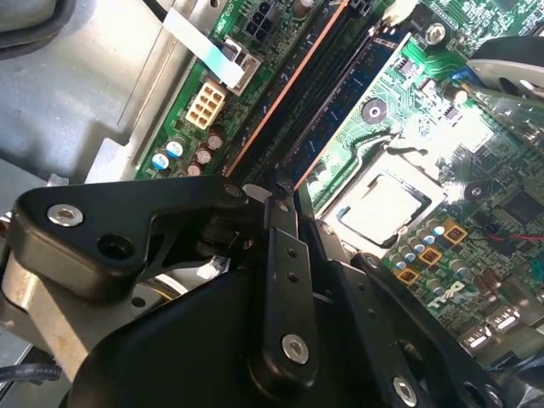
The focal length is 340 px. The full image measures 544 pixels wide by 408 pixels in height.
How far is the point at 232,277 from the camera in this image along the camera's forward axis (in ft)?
0.274

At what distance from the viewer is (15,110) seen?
173mm

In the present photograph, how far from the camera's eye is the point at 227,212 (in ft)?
0.341

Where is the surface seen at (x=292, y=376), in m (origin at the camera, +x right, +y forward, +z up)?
(0.004, 0.058, -0.030)

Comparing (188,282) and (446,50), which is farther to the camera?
(188,282)

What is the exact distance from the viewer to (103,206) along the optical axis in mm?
77

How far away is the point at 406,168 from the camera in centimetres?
16.9

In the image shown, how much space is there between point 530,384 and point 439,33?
0.175 meters

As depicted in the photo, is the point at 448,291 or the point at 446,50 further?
the point at 448,291

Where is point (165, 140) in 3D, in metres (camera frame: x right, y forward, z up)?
(-0.051, 0.161, 0.030)

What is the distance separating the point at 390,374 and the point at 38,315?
71 mm

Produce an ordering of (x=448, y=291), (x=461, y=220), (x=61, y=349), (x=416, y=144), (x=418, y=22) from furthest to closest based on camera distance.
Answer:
(x=448, y=291) → (x=461, y=220) → (x=416, y=144) → (x=418, y=22) → (x=61, y=349)

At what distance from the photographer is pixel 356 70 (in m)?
0.140

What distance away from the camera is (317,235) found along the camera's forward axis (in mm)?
121

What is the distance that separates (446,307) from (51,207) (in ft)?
0.770

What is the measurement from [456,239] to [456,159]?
0.153 feet

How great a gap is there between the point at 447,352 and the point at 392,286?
25 millimetres

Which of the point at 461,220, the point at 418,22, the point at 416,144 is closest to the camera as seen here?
the point at 418,22

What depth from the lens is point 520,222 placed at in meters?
0.191

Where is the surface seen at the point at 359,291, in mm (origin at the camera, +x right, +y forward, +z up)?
(24, 89, -23)

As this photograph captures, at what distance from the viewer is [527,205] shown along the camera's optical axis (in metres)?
0.185

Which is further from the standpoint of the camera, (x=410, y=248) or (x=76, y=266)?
(x=410, y=248)

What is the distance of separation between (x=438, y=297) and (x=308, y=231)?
139 mm
